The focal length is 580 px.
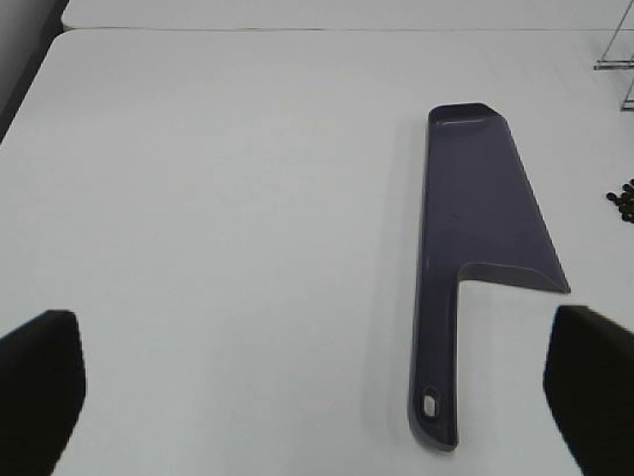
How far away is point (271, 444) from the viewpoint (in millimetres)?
361

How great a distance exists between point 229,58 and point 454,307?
356 millimetres

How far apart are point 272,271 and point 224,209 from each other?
2.91 inches

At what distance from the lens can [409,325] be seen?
1.355ft

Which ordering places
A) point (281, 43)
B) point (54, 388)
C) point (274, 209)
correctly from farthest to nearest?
point (281, 43) → point (274, 209) → point (54, 388)

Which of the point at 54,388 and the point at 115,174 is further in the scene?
the point at 115,174

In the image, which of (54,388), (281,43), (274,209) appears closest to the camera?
(54,388)

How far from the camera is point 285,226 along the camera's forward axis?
1.518 feet

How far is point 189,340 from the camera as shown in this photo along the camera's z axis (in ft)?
1.316

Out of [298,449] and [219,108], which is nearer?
[298,449]

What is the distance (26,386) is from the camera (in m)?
0.100

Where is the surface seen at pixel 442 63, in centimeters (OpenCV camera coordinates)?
(13.2, -18.3, 59.9)

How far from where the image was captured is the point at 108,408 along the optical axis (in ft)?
1.221

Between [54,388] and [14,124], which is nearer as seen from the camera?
[54,388]

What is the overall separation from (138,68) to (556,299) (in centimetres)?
44.5

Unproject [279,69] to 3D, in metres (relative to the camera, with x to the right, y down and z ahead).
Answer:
(-0.039, -0.174, 0.587)

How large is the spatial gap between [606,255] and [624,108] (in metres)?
0.189

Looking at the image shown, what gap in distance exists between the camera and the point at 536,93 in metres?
0.573

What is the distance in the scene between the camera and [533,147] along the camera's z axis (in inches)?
20.68

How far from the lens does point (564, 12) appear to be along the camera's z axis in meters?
0.665

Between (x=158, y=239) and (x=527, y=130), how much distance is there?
34.7 cm

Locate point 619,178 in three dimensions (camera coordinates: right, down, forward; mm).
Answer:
(262, -52, 503)

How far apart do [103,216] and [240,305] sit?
0.142 metres
